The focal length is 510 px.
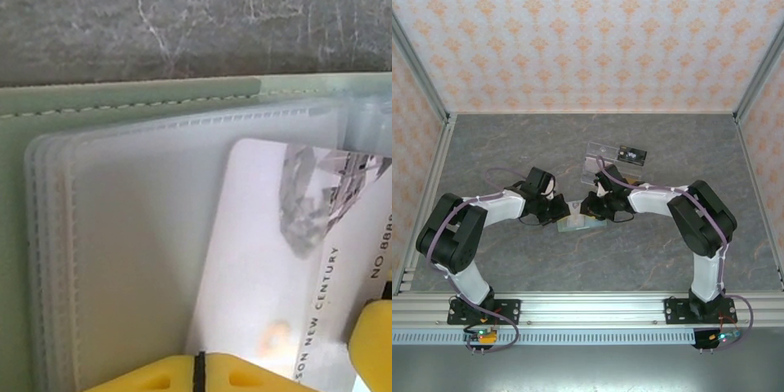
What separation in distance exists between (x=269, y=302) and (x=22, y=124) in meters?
0.057

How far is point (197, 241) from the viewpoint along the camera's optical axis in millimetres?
86

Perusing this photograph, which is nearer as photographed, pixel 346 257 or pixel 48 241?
pixel 48 241

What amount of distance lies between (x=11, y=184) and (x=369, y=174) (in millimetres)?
73

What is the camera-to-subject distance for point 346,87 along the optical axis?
4.27 inches

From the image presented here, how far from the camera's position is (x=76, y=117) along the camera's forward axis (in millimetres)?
75

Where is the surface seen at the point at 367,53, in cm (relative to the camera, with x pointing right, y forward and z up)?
(3.8, 11.1, 3.2)

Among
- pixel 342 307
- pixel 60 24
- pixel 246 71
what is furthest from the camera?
pixel 342 307

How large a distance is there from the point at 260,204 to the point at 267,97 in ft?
0.068

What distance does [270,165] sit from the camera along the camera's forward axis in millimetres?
90

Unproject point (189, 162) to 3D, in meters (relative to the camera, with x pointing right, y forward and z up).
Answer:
(-0.001, 0.081, 0.005)

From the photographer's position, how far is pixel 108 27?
75 mm

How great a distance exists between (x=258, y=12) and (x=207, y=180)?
0.033 metres

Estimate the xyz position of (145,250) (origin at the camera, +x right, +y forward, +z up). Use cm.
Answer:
(-0.8, 8.1, -0.9)

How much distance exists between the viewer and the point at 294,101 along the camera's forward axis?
0.096m

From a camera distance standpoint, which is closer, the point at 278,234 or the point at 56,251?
the point at 56,251

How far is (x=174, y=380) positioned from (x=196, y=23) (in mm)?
58

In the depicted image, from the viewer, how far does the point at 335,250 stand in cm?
10.6

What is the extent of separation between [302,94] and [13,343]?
0.070 m

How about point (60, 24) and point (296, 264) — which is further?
point (296, 264)

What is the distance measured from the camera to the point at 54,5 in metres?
0.070

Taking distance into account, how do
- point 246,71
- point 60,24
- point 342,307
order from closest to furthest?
point 60,24 → point 246,71 → point 342,307

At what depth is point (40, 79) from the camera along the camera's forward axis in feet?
0.236
